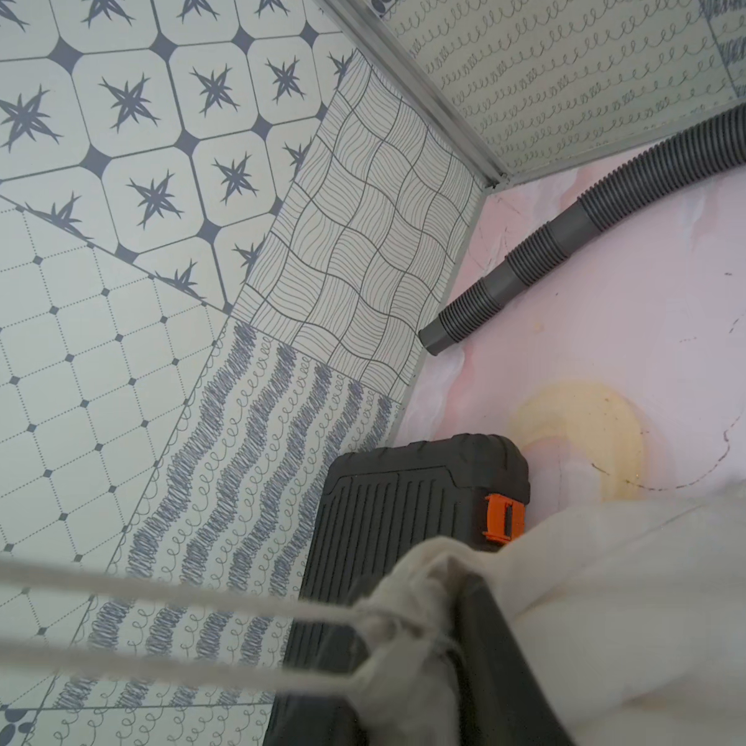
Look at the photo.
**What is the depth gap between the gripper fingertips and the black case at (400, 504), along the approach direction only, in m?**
0.256 m ahead.

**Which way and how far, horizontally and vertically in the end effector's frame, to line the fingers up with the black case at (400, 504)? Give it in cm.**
The gripper should go 2.0 cm to the left and 22.3 cm down.

